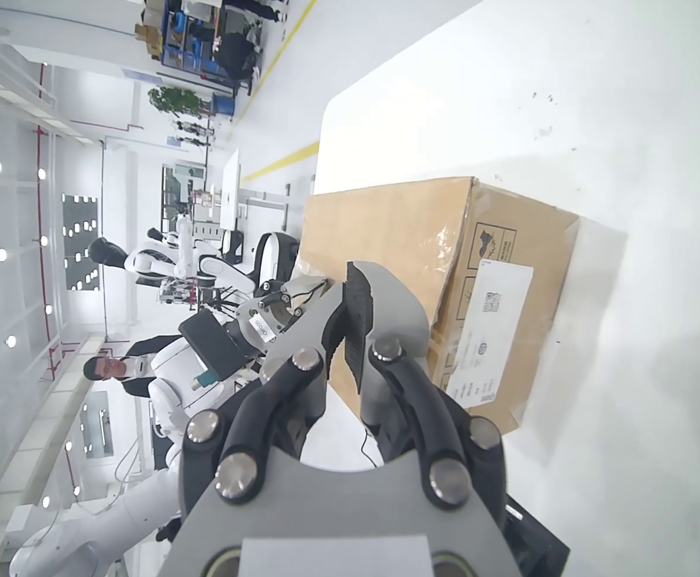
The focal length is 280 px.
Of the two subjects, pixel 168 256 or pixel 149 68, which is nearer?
pixel 168 256

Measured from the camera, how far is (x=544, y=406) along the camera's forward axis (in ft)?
0.94

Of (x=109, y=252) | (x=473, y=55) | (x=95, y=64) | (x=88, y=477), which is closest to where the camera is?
(x=473, y=55)

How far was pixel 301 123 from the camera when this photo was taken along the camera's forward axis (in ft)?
8.65

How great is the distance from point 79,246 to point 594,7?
822.9 centimetres

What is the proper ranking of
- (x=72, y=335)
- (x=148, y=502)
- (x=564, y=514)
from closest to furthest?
(x=564, y=514), (x=148, y=502), (x=72, y=335)

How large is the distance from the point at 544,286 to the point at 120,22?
706.5 centimetres

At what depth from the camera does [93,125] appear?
5.51 metres

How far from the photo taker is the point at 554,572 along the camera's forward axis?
0.26 meters

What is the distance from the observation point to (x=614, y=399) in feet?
0.77

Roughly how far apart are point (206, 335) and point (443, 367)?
21.2 cm

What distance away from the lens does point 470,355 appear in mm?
224

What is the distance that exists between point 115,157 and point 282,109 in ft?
16.59

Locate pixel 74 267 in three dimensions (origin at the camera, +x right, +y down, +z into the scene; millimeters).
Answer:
(-5917, -438, 5722)

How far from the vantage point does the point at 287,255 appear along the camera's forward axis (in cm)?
236.8

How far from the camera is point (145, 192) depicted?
6.17 meters

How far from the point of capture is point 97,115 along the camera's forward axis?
5467 mm

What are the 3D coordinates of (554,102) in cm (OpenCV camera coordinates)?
(21.1, -19.3, 27.2)

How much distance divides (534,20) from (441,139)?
165 millimetres

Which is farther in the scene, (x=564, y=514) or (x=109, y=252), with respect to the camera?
(x=109, y=252)

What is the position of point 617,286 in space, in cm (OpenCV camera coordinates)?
(23.3, -0.2, 23.3)

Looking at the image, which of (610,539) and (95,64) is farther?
(95,64)

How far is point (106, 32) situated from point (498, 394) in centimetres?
705.1
